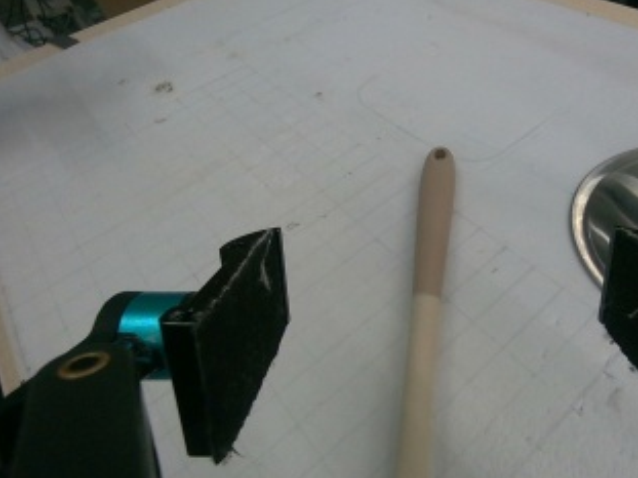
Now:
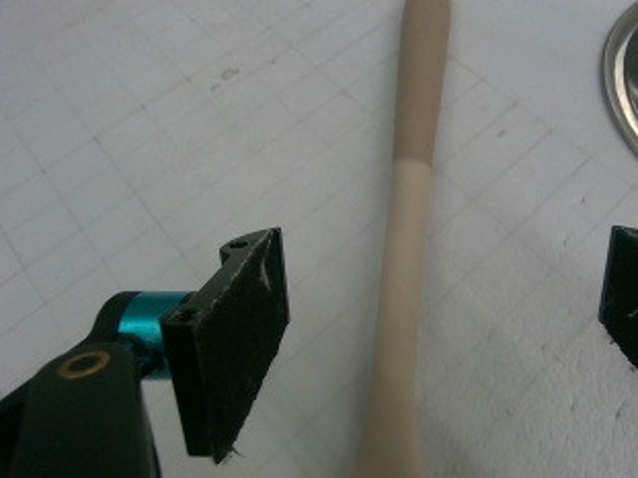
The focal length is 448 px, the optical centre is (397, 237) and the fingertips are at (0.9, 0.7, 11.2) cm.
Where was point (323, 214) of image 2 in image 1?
[360, 334]
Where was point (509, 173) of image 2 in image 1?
[501, 301]
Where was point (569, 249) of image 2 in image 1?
[547, 361]
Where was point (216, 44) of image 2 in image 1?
[283, 203]
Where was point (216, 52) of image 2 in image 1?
[283, 209]
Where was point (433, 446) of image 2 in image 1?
out of view
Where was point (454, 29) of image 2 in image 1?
[458, 191]
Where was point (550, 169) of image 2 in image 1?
[532, 298]
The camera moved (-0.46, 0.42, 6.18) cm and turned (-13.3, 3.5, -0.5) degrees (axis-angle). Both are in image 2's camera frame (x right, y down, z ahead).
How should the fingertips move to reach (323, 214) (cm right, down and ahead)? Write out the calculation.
Match in image 1: (360, 334)
Lens distortion: small, but the shift is too small to rely on once the turn is undone
Depth by eye ≈ 17.2 cm
Right of the camera = (x - centre x) * depth / focal length = (323 - 397) * 17.2 / 448 = -2.8 cm
Down from the camera = (y - centre y) * depth / focal length = (214 - 237) * 17.2 / 448 = -0.9 cm
Offset = (right, down, depth) - fingertips = (-2.8, -0.9, 17.2) - (0.9, 0.7, 11.2) = (-3.7, -1.6, 6.0) cm
Between the fingers? no
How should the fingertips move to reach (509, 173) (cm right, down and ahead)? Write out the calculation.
Match in image 1: (501, 301)
Lens distortion: small
Corrected for the turn = (501, 301) rotated by (13.3, -3.5, 0.5) degrees = (472, 197)
Parallax in x = 472 - 509 = -37 px
Pixels from centre = 472 - 397 = 75 px
Depth = (focal length * move right - pixels from centre * move ahead) / parallax = (448 * (-0.46) - 75 * 6.18) / (-37) = (-206.08 - 463.5) / (-37) = -669.58 / (-37) = 18.1 cm
Right of the camera = (x - centre x) * depth / focal length = (509 - 397) * 18.1 / 448 = 4.5 cm
Down from the camera = (y - centre y) * depth / focal length = (173 - 237) * 18.1 / 448 = -2.6 cm
Offset = (right, down, depth) - fingertips = (4.5, -2.6, 18.1) - (0.9, 0.7, 11.2) = (3.6, -3.3, 6.9) cm
Between the fingers? no
